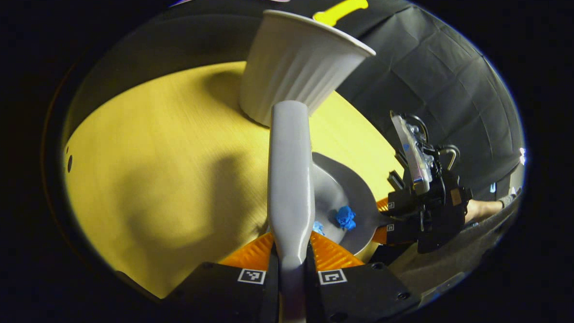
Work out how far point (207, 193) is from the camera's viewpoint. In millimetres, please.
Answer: Roughly 204 mm from the viewpoint.
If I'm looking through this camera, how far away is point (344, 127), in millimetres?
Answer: I'd say 423 mm.
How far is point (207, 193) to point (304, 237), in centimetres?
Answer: Straight line: 17.3 cm.
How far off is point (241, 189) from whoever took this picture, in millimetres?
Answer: Estimated at 231 mm.
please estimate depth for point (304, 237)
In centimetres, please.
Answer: It's 9.0 cm away.
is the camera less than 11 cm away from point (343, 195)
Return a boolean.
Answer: false
